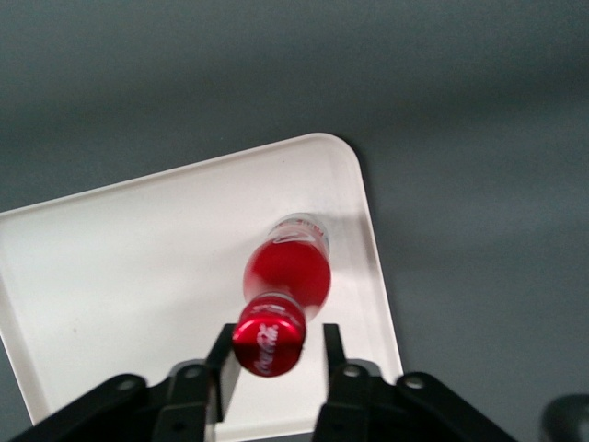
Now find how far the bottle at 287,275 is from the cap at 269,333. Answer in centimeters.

4.7

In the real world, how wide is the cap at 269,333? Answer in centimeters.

2.7

